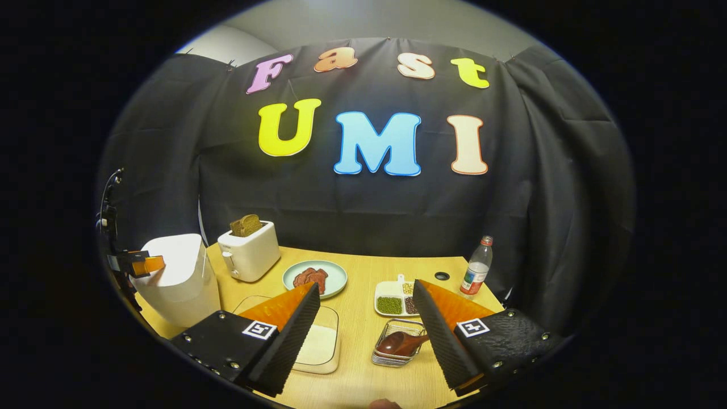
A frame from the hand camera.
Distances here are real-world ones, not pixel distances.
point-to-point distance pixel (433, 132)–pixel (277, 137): 66.0 cm
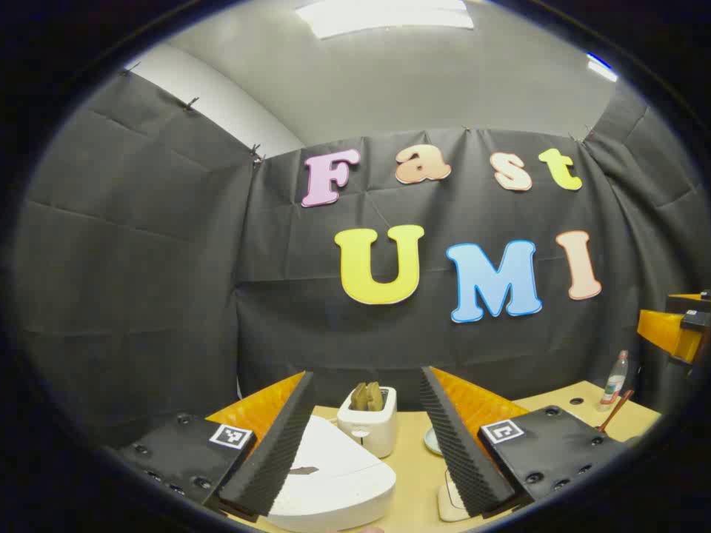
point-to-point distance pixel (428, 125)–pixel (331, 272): 239.6 cm
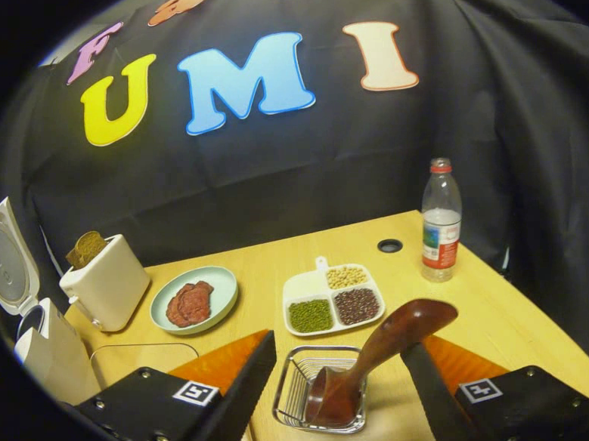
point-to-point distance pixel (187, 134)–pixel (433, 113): 67.1 cm
